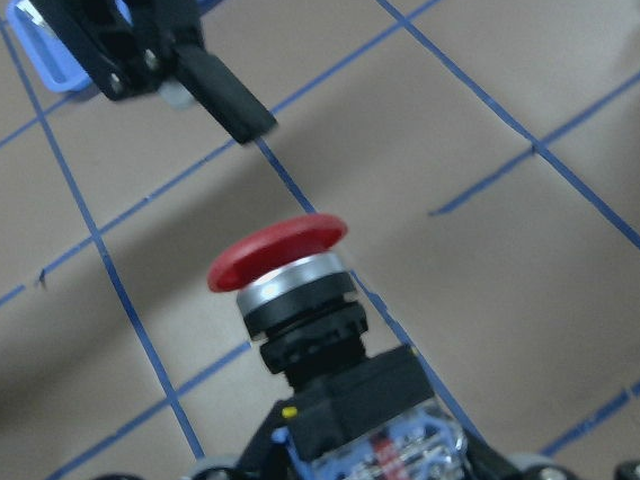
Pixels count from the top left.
1. Work out whether the spot at (623,445) or the spot at (246,17) is the more distant one.
spot at (246,17)
2. Distance between the spot at (464,294) and the spot at (382,424) please
Use mm. Digits only.
403
3. Determine whether the spot at (427,68) or the spot at (124,90) is closer to the camera.
spot at (124,90)
